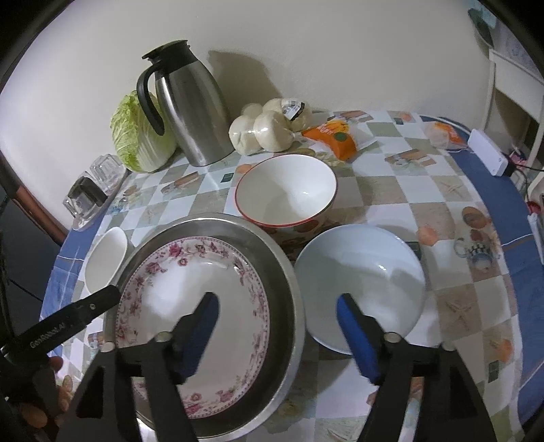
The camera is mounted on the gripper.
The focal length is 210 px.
For the round steel tray at (x=282, y=282) versus the square white bowl at (x=105, y=258), closer to the camera is the round steel tray.
The plain white plate at (x=360, y=282) sits 19.8 cm from the camera.
From the lens, the orange packet at (x=333, y=136) is about 30.1 cm away.
From the lens, the red-rimmed white bowl at (x=286, y=190) is about 28.3 cm away.
A string stretched from the cabbage at (x=139, y=136) to the orange packet at (x=333, y=136) would measure 39.8 cm.
The distance between the lens and the steel jug at (x=190, y=109) is 30.9 cm.
Of the spot at pixel (x=244, y=74) and the spot at pixel (x=286, y=185), the shallower in depth is the spot at pixel (x=286, y=185).
In camera coordinates, the cabbage at (x=139, y=136) has a depth of 34.4 cm.
